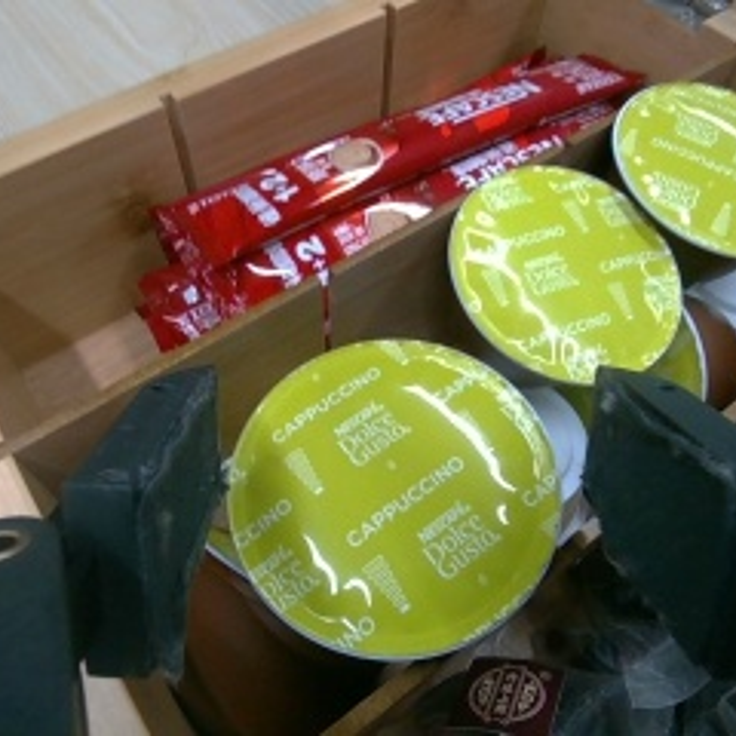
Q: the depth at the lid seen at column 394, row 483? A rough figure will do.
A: Close to 11 cm.
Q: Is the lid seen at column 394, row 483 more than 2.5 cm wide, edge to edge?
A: Yes
